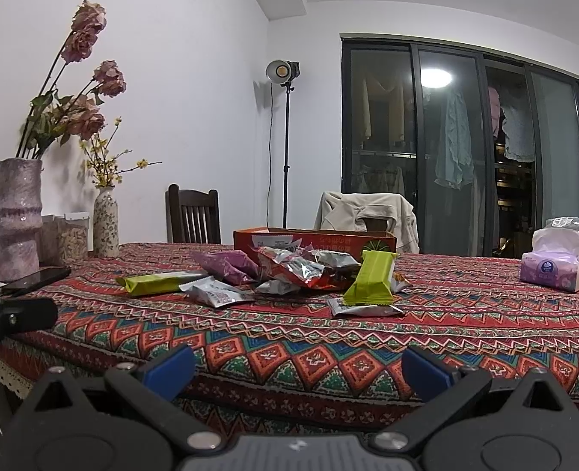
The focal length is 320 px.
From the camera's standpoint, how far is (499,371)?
0.182 metres

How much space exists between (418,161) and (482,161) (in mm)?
659

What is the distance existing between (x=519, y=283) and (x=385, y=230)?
1.060 meters

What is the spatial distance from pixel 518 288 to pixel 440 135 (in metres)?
2.283

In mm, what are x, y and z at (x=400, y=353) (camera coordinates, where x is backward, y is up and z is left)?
(-231, -93, -89)

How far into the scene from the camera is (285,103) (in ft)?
7.078

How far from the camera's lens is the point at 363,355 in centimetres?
22.5

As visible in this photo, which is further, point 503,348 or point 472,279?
point 472,279

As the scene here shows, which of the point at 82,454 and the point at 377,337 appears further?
the point at 377,337

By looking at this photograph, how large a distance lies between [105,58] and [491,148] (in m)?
2.440

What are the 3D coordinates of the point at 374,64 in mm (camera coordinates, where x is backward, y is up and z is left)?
(-2248, 1398, -663)

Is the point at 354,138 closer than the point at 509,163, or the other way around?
the point at 354,138

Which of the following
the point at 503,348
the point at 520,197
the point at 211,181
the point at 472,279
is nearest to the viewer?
the point at 503,348

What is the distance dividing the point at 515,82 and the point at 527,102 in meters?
0.366

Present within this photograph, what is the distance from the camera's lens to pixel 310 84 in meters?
2.204

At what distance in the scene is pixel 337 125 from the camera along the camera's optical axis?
220.7 centimetres

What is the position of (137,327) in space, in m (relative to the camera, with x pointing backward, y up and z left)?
(-0.273, -0.085, 0.148)

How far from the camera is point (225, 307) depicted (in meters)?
0.354

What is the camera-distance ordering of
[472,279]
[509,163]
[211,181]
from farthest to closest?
[509,163] > [211,181] > [472,279]

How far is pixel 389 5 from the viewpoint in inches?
79.92

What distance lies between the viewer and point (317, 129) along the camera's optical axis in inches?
86.83

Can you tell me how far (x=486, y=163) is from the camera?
204.1 cm

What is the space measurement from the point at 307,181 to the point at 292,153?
0.762ft
